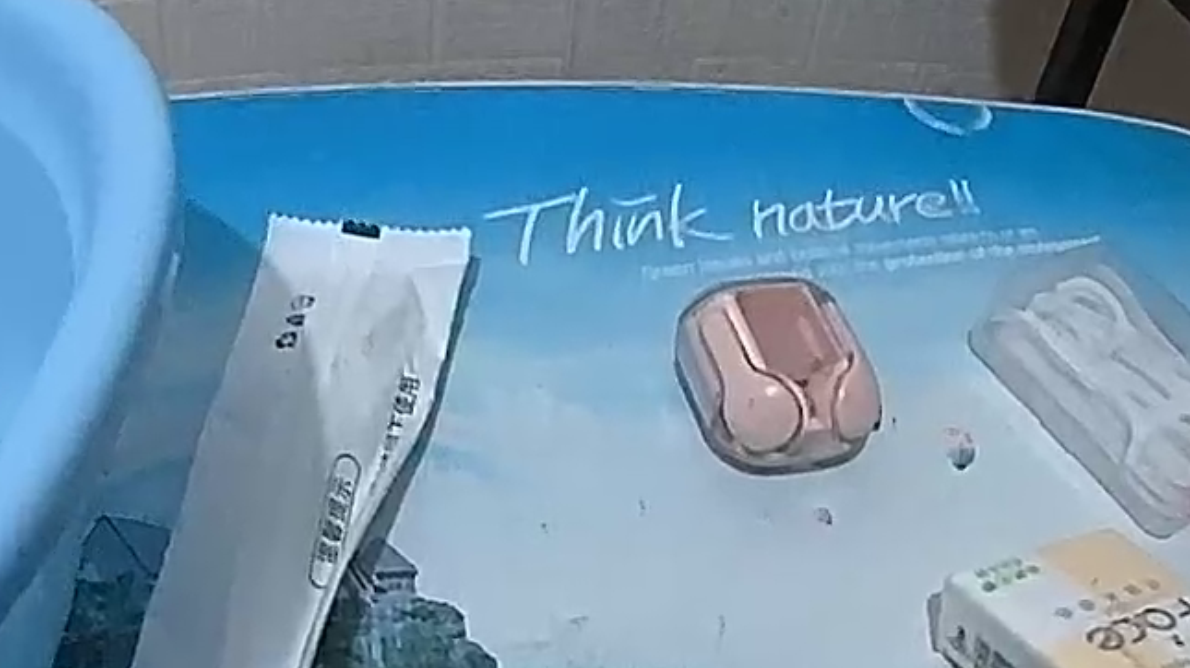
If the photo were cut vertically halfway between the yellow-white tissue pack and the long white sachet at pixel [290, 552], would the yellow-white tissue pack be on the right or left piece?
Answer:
right
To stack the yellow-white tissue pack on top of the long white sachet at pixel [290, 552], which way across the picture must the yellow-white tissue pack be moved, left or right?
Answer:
left
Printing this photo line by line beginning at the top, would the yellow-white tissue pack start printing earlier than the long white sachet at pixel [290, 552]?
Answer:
no
